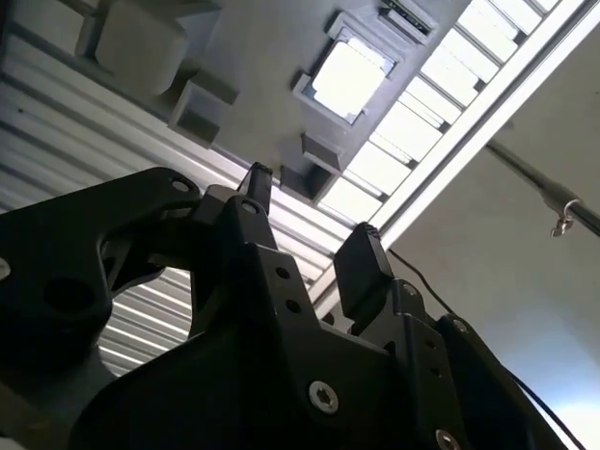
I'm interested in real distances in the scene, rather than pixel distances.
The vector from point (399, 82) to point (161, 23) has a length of 0.195 meters.
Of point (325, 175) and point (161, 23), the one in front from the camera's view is point (161, 23).
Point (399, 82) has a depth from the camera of 0.291 meters.
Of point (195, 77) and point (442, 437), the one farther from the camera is point (195, 77).
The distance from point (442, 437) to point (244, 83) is 0.276 meters.
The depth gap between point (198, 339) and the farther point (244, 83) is 0.217 meters.
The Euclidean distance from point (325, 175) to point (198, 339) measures 0.240 meters.
